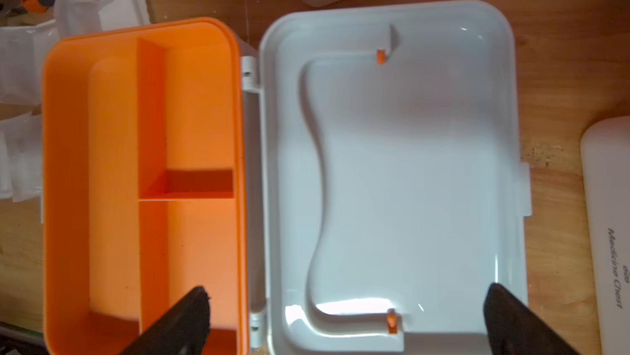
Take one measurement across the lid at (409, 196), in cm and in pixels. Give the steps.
Real span ≈ 16.7 cm
Opposite edges: (264, 203), (529, 191)
Span in pixels = √((529 − 264)² + (203 − 191)²) = 265 px
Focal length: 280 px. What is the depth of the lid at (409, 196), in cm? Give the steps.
Distance from the camera = focal length × real span / span in pixels = 280 × 16.7 / 265 = 17.6 cm
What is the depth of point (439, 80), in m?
0.19
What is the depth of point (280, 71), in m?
0.19
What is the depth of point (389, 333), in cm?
18.8
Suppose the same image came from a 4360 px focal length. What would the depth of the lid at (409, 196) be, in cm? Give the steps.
Distance from the camera = focal length × real span / span in pixels = 4360 × 16.7 / 265 = 274.8 cm
